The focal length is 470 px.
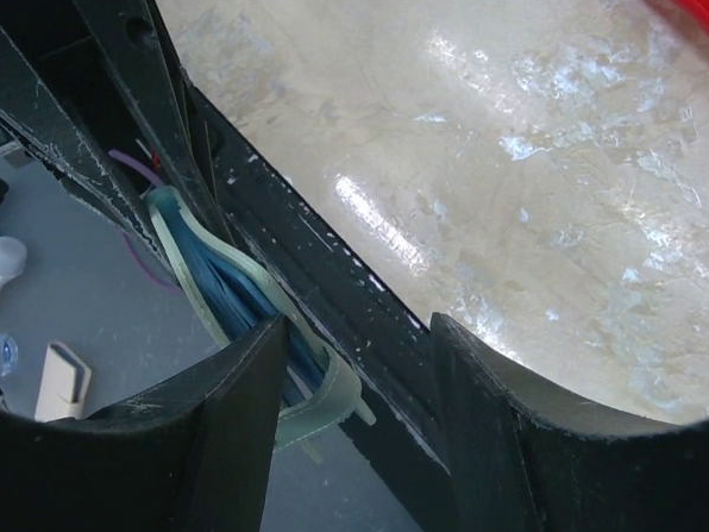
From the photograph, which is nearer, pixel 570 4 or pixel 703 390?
pixel 703 390

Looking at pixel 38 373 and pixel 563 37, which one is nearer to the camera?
pixel 563 37

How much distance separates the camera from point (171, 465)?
0.062 metres

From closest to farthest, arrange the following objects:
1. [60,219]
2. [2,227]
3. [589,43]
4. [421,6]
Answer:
[589,43] → [421,6] → [60,219] → [2,227]

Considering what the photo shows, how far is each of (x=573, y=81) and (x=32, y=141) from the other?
304mm

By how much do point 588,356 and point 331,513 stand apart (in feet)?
0.805

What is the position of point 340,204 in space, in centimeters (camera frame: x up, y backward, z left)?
(5.1, -39.1, 1.1)

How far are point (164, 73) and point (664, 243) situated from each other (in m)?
0.288

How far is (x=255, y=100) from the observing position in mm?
432

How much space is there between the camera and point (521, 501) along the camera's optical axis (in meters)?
0.066

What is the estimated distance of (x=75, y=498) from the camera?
1.86 inches

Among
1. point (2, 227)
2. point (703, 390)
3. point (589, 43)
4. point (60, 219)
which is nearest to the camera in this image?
point (703, 390)

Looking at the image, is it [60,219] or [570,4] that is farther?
[60,219]

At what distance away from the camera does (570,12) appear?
305mm

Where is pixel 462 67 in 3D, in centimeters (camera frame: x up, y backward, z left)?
(14.5, -34.0, -7.9)

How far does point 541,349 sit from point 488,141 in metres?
0.150

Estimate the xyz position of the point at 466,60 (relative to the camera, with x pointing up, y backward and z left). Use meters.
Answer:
(0.150, -0.338, -0.082)

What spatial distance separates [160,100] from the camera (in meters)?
0.152

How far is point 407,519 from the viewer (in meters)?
0.360

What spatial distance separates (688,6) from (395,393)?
0.306 meters

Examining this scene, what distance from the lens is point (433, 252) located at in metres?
0.354

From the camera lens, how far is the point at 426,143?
35.5 centimetres

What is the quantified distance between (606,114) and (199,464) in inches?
12.51
